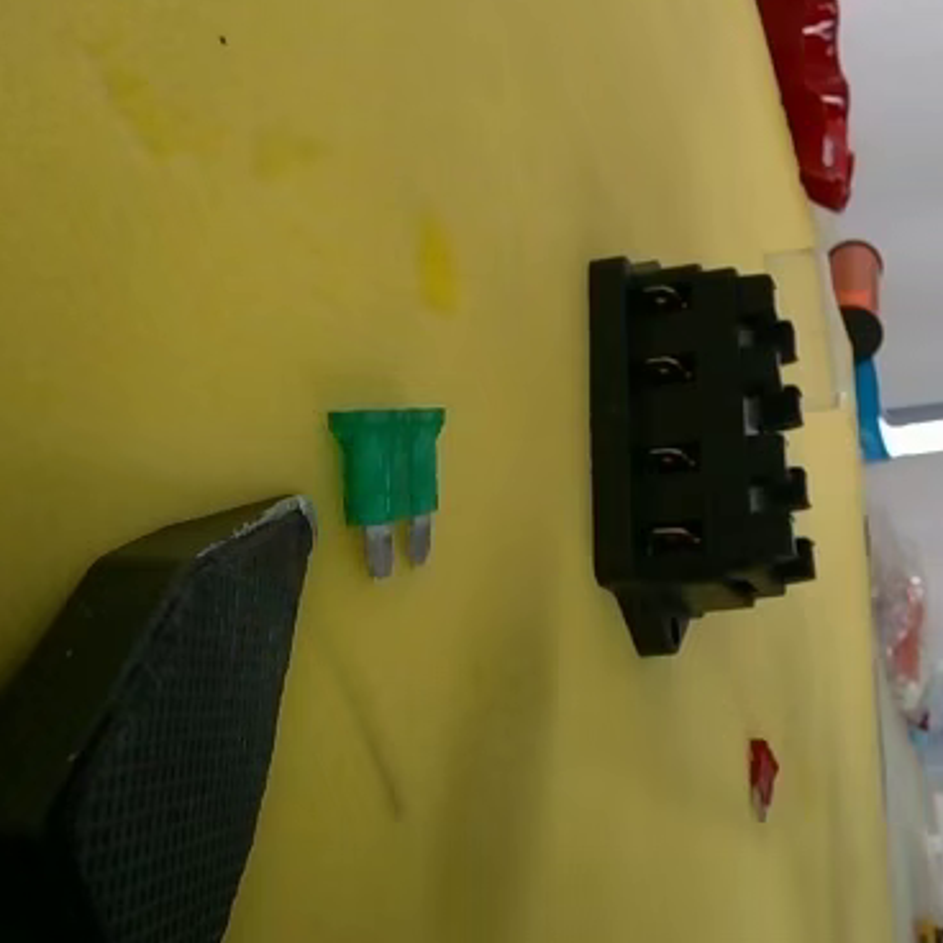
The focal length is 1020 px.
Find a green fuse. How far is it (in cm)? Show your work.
Pixel: (424, 421)
Edge pixels: (424, 408), (424, 562)
Apparent span = 562 - 408 = 154 px
Physical span: about 1.9 cm
Distance from the camera = focal length * physical span / apparent span = 1020 * 1.9 / 154 = 12.6 cm
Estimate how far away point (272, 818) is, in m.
0.09
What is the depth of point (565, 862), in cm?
15.1
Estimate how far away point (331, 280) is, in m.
0.12
